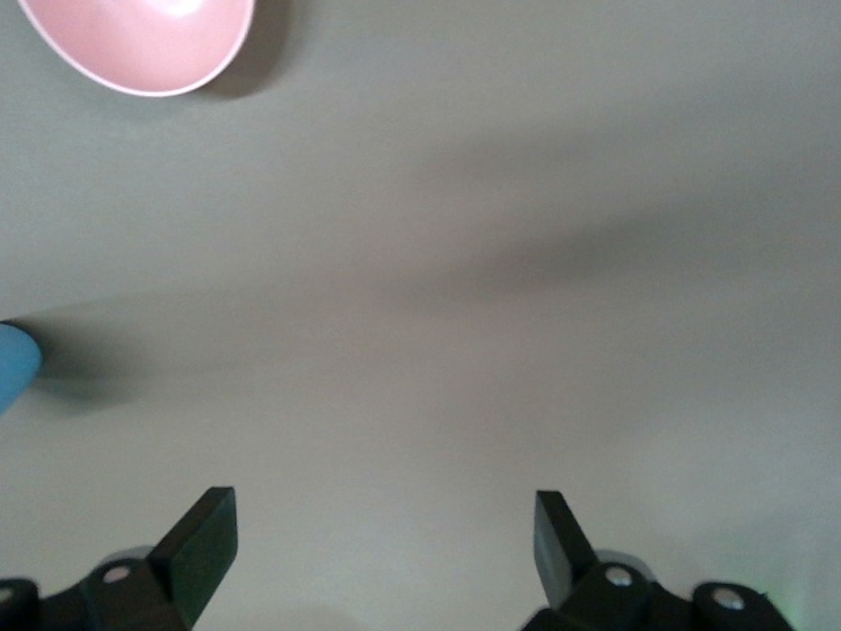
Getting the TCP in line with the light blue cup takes 314 millimetres to the left and 6 millimetres up.
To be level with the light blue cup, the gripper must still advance 248 millimetres.
